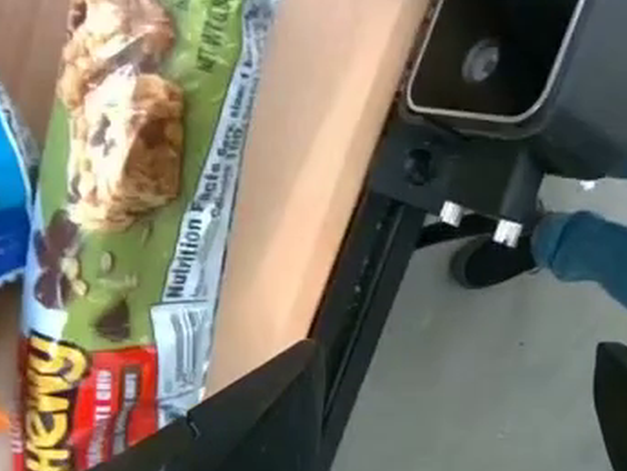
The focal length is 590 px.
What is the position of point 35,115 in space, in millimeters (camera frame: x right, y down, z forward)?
(-51, -22, 121)

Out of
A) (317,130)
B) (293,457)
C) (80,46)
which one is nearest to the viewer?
(293,457)

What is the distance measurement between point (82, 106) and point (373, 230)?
74 millimetres

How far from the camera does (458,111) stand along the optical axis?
0.397 ft

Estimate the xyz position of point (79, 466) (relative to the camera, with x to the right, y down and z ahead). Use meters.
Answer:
(-0.043, 0.043, 0.116)

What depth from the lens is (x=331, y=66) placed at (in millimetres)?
141

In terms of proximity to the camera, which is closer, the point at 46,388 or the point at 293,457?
the point at 293,457

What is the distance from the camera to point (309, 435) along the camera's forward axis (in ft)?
0.307

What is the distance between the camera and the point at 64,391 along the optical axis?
0.370ft

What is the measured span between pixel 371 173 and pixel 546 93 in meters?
0.056

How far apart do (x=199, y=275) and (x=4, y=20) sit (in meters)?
0.057

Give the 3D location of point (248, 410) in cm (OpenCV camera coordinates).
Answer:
(-0.8, 2.3, 7.8)

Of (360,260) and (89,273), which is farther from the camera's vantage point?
(360,260)

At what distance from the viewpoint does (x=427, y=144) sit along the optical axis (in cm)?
14.2

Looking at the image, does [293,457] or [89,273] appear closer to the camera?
[293,457]

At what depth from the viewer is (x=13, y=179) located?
11.1 centimetres

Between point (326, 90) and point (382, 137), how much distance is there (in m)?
0.019

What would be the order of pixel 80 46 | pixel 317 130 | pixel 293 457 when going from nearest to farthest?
pixel 293 457 < pixel 80 46 < pixel 317 130

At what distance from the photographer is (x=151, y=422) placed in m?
0.121

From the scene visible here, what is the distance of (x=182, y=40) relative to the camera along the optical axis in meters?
0.111

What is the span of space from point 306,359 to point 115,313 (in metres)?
0.039

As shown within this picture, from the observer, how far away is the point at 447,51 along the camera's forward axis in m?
0.129
